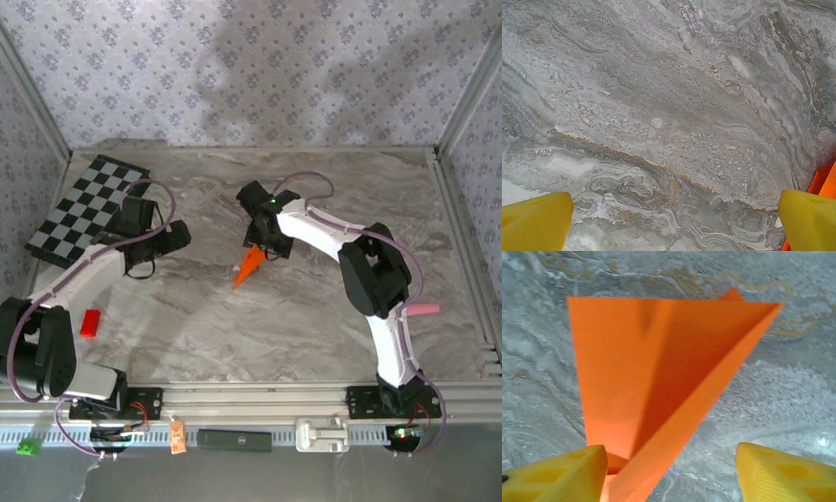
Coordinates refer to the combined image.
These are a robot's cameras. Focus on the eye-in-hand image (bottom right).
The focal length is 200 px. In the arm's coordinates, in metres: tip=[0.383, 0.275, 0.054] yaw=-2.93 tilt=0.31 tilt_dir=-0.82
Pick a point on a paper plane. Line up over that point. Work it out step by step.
Paper plane: at (653, 371)
Going straight down, the gripper lands at: (680, 423)
Offset right in the picture ≈ -0.014 m
Offset up in the picture ≈ 0.034 m
Picture right, in the arm's axes = (cos(yaw), sin(yaw)) = (cos(-2.93), sin(-2.93)) = (-0.978, -0.210)
Picture up, in the arm's axes = (-sin(yaw), cos(yaw)) = (0.210, -0.978)
Move = offset right × picture right + offset up × picture up = -0.014 × (-0.978, -0.210) + 0.034 × (0.210, -0.978) = (0.021, -0.030) m
Target = tip + move = (0.383, 0.275) + (0.021, -0.030) = (0.404, 0.245) m
Length of the move = √(0.021² + (-0.030)²) = 0.037 m
Lined up already (within 0.02 m)? 0.037 ≥ 0.02, so no
